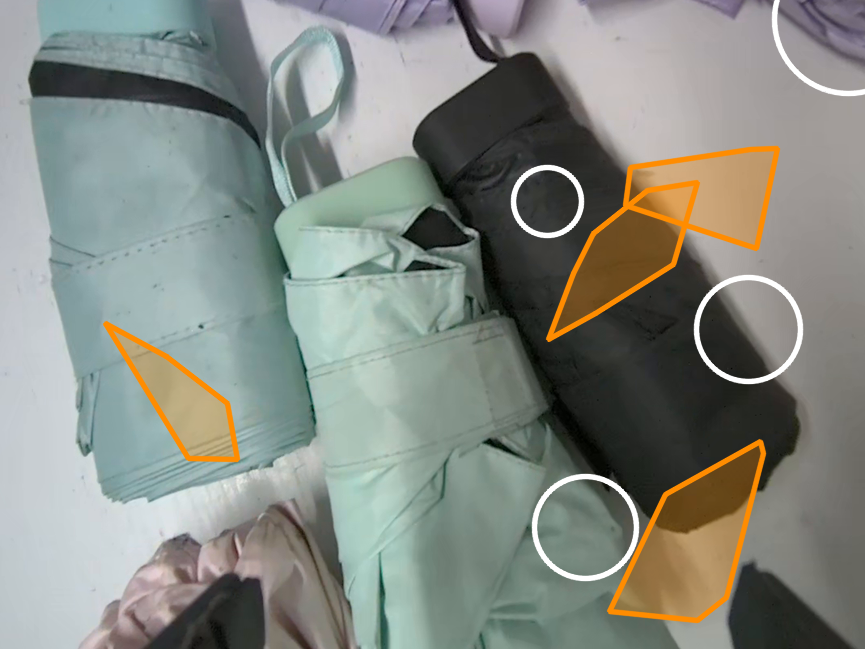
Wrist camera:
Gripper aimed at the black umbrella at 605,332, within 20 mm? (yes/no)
no
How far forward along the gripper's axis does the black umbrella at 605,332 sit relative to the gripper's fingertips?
87 mm
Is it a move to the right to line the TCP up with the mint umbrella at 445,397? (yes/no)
no
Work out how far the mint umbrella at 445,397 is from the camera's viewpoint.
154 mm
